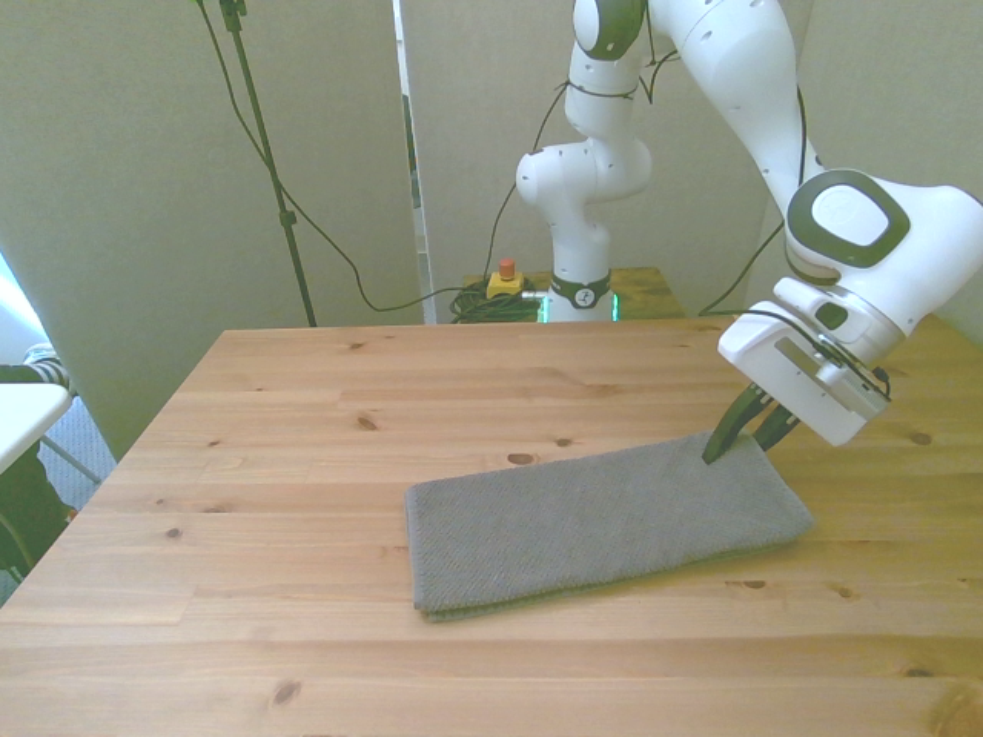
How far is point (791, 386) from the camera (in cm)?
61.4
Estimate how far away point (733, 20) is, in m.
0.633
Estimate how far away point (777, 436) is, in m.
0.649
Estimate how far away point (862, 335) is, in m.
0.572
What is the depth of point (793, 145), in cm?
70.8
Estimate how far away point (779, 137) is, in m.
0.710
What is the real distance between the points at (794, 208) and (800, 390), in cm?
18.8
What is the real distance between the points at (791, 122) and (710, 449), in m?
0.399
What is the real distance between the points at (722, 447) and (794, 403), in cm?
8.6
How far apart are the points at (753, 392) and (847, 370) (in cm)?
9.0
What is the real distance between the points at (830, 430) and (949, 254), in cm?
20.6
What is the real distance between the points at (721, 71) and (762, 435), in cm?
40.3
